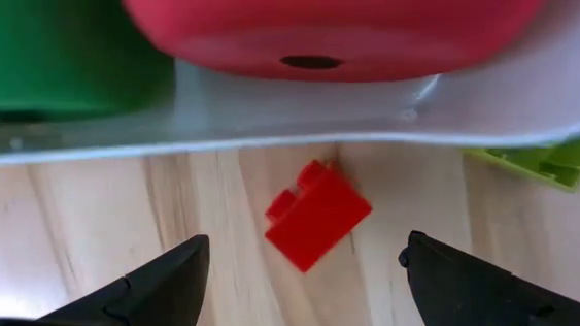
Question: Should the hand be moved left or right to match up with the lime block at (550, 165)? Return JSON.
Answer: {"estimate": "right"}

Question: how far should the hand go to the side and up or down to be in front of the small red block at (319, 213)
Give it in centimeters. Round it. Return JSON. Positive means left and up.
Answer: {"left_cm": 0, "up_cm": 1}

Question: Operator here: in the gripper camera, should I jog up or down to aim at the lime block at (550, 165)? Return JSON.
Answer: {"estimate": "up"}

Question: the depth at the lime block at (550, 165) (centimeters)? Round it. Return JSON.
Answer: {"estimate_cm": 11}

